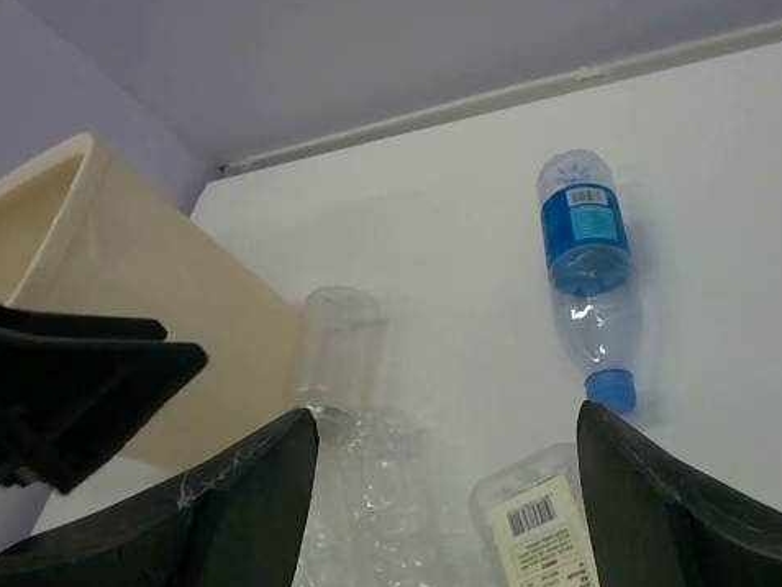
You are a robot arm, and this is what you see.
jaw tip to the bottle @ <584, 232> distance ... 34.8cm
